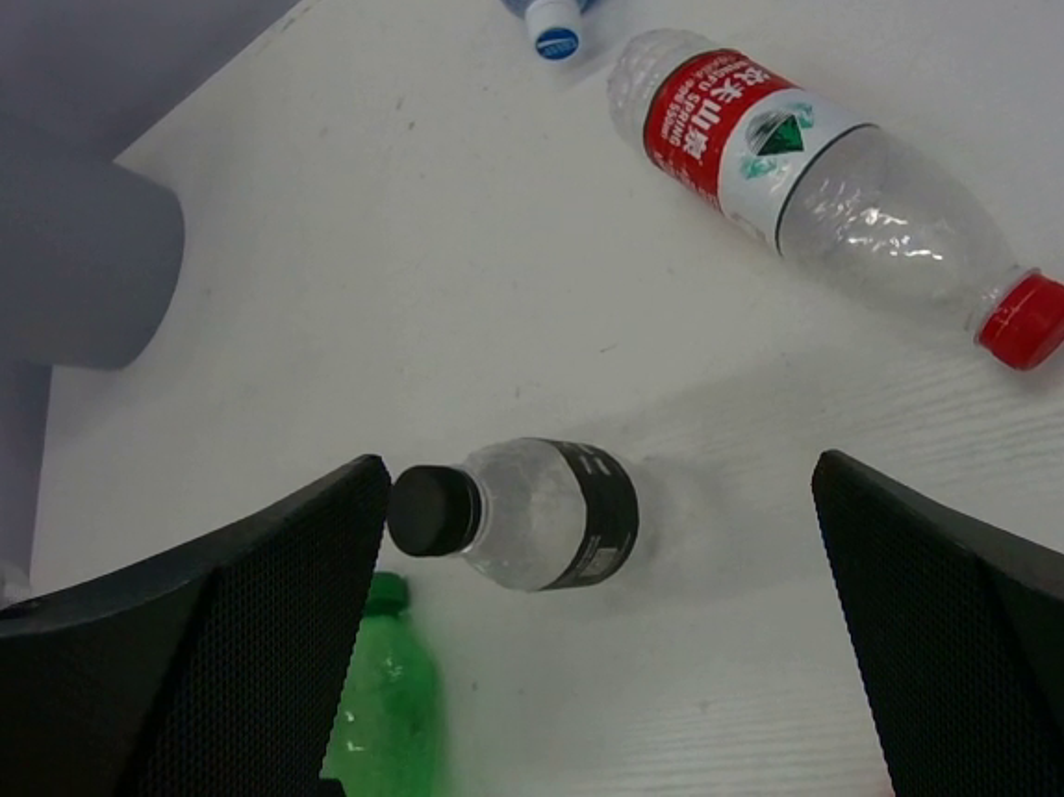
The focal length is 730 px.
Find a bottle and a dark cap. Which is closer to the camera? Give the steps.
Bottle: at (805, 175), depth ~ 27.8 cm
Dark cap: at (434, 505), depth ~ 24.7 cm
Compare the depths: 24.7 < 27.8
Closer: dark cap
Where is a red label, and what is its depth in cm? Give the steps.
Position in the image: (697, 106)
Endpoints: (673, 174), (746, 58)
Span in pixels = sqrt((746 - 673)**2 + (174 - 58)**2) = 137 px
Actual span ~ 5.8 cm
Depth = focal length * actual span / span in pixels = 730 * 5.8 / 137 = 30.9 cm
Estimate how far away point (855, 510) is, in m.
0.125
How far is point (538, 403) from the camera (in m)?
0.406
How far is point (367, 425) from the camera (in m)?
0.481
